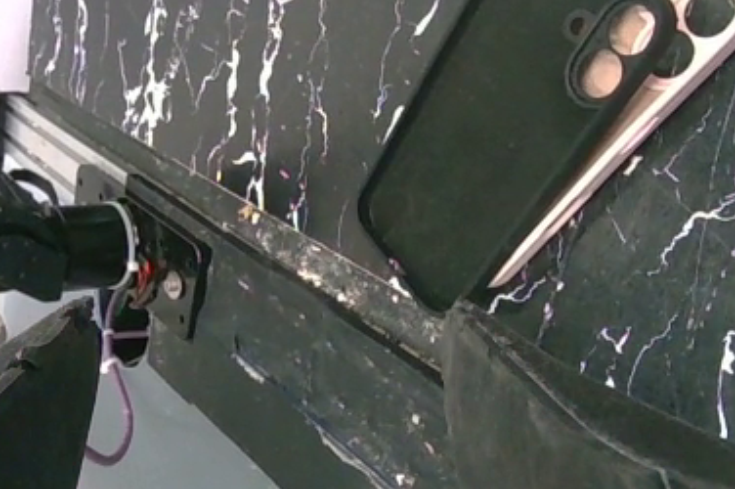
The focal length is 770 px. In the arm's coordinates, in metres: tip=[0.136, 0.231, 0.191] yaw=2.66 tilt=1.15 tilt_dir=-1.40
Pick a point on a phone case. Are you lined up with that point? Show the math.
Phone case: pixel (560, 34)
Going straight down, the gripper lands at: (699, 263)
Error right in the picture ≈ -0.042 m
Error up in the picture ≈ 0.081 m
Picture right, in the arm's axes = (cos(yaw), sin(yaw)) = (cos(2.66), sin(2.66)) = (-0.886, 0.463)
Picture up, in the arm's axes = (-sin(yaw), cos(yaw)) = (-0.463, -0.886)
Move = error right × picture right + error up × picture up = -0.042 × (-0.886, 0.463) + 0.081 × (-0.463, -0.886) = (0.000, -0.091) m
Goal = tip + move = (0.136, 0.231) + (0.000, -0.091) = (0.136, 0.140) m
Distance to move = √(0.000² + (-0.091)²) = 0.091 m
Lined up (within 0.02 m)? 0.091 ≥ 0.02, so no
